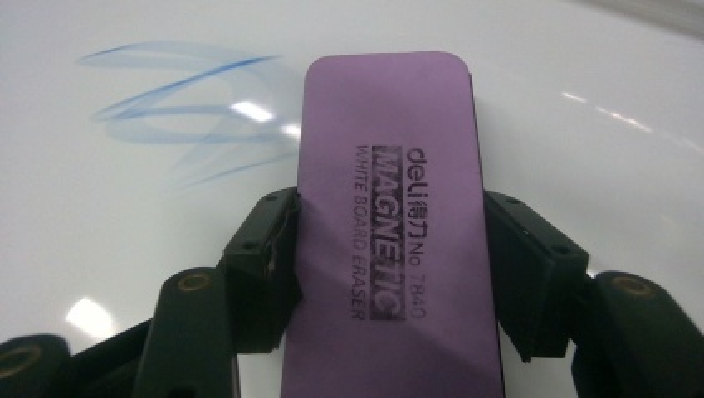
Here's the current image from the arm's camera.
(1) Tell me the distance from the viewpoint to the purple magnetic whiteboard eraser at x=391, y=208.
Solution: Approx. 8.7 centimeters.
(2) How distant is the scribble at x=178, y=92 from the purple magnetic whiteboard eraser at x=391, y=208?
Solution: Approx. 10.8 centimeters.
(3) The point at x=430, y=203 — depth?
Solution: Approx. 8.6 centimeters.
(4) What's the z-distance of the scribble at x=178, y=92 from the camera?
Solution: Approx. 14.5 centimeters.
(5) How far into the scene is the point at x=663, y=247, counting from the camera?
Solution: Approx. 11.9 centimeters.
